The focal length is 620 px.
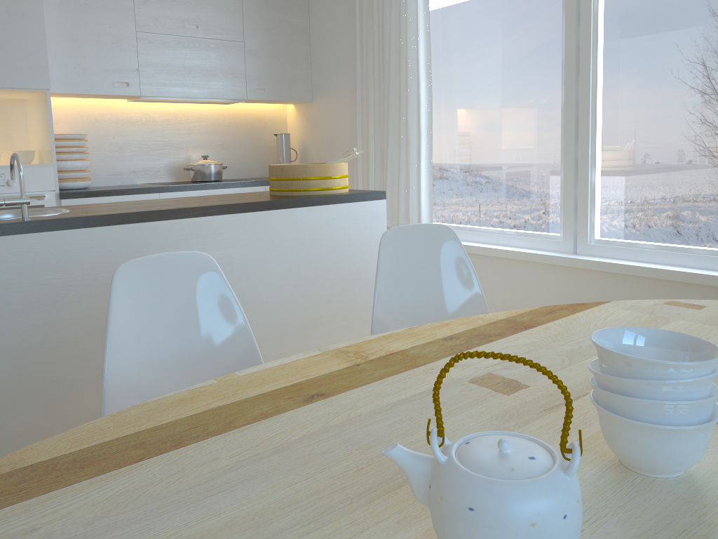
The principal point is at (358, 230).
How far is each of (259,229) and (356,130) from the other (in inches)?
85.3

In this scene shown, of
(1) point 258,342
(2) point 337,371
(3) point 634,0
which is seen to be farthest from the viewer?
(3) point 634,0

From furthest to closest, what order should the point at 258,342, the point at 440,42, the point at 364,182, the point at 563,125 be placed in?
the point at 364,182, the point at 440,42, the point at 563,125, the point at 258,342

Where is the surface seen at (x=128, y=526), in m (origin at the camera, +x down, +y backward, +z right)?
(0.33, -0.69, -0.26)

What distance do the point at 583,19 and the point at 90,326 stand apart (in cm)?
275

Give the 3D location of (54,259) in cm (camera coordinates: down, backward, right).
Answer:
(9, -201, -99)

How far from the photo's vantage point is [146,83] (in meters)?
4.15

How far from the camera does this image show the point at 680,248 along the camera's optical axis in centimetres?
298

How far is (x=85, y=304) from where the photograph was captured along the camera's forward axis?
208cm

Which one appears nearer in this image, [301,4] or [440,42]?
[440,42]

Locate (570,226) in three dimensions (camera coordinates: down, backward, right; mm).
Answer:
(-22, -3400, 1158)

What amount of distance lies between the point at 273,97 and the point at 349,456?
421 centimetres

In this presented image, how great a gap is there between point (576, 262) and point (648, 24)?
4.00ft

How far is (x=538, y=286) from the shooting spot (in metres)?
3.53

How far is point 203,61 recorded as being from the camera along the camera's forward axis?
14.4 ft

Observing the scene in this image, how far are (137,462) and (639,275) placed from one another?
2741 mm

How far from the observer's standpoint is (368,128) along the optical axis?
437cm

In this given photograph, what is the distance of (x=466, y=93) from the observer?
3905 mm

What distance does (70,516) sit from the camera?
2.34 feet

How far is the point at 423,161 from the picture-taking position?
4.03 metres

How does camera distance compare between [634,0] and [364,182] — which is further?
[364,182]

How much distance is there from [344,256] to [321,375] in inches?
64.7

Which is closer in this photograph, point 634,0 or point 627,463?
point 627,463
